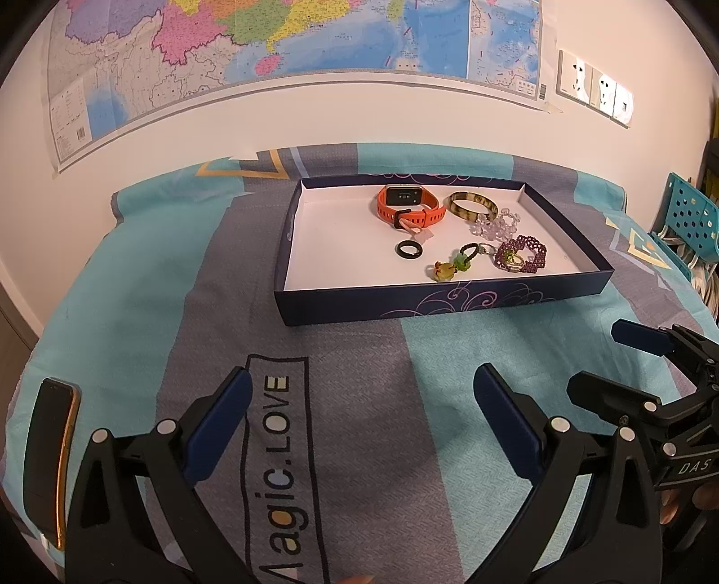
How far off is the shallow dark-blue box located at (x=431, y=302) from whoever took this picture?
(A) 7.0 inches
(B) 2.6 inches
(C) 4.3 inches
A
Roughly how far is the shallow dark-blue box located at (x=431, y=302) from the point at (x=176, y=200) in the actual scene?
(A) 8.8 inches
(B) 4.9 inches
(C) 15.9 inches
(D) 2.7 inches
C
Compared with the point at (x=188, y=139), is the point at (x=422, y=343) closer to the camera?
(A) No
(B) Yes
B
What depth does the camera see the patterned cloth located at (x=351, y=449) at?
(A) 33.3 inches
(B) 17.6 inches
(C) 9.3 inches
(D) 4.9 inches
D
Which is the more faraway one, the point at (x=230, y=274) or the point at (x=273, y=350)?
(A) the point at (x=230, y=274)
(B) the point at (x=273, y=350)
A
